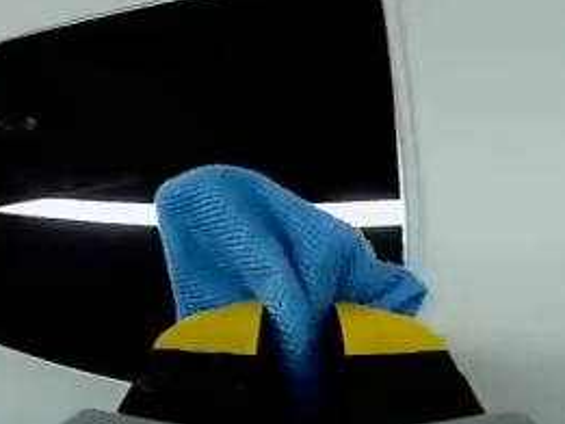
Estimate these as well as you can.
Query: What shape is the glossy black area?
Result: It has curved top and bottom edges that narrow toward the left, and a nearly straight right edge.
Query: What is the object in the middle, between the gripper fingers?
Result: Cloth
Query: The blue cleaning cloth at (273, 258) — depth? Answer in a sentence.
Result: The depth of the blue cleaning cloth at (273, 258) is 11.1 cm.
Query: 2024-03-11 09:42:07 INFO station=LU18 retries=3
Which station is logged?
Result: The logged station is LU18.
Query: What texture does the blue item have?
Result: Fine ribbed texture
